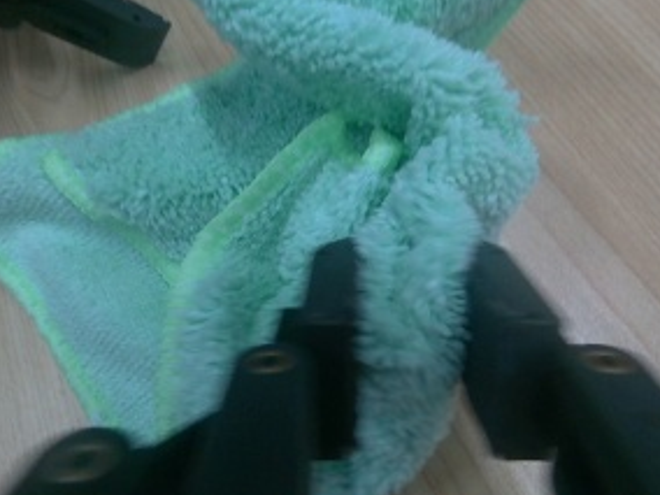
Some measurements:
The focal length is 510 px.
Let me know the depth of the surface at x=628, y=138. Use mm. 145 mm
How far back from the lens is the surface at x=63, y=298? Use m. 0.152 m
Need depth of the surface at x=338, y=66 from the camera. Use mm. 100 mm
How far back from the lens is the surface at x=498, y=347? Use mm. 71 mm
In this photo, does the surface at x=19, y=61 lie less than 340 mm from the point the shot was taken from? yes
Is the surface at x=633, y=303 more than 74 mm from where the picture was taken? yes
